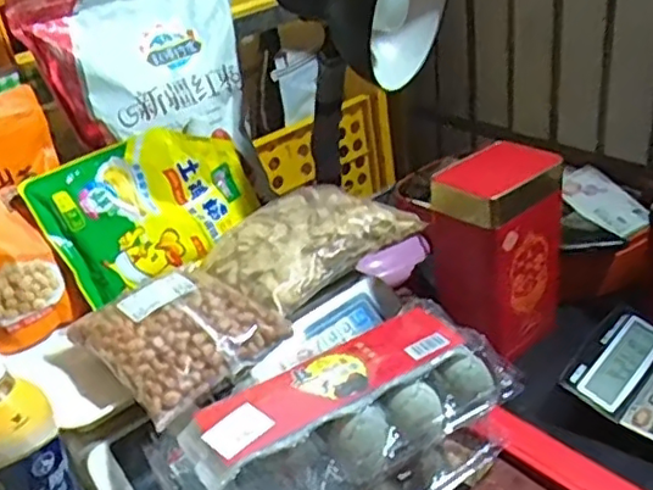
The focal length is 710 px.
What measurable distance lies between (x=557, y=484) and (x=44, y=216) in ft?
1.629

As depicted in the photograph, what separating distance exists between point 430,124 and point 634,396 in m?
0.641

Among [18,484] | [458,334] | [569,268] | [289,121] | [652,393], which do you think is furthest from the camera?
[289,121]

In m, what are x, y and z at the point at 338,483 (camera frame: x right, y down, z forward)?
(0.008, 0.158, 0.469)

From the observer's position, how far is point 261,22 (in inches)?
37.40

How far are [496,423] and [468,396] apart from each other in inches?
3.40

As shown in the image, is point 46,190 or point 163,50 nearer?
point 46,190

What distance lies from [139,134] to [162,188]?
5.7cm

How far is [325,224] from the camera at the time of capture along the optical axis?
67.5 centimetres

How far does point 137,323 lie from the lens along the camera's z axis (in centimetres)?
56.1

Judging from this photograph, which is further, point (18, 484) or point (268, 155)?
point (268, 155)

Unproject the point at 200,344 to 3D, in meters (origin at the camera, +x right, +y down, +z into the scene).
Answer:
(-0.096, 0.075, 0.536)

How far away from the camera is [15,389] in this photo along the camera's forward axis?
461 millimetres

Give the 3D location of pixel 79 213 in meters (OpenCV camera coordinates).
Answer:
(-0.230, -0.029, 0.655)

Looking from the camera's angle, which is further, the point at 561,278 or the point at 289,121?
the point at 289,121

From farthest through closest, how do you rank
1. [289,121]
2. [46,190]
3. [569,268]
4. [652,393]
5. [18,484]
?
[289,121] > [569,268] > [46,190] > [652,393] > [18,484]

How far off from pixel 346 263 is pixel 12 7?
1.333 ft

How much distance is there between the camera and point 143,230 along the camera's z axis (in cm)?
67.6

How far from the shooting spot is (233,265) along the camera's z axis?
671 millimetres

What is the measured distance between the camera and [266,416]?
469mm

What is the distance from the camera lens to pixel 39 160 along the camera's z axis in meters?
0.670

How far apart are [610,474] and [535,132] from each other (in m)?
0.571

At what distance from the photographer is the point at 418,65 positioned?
2.428 ft
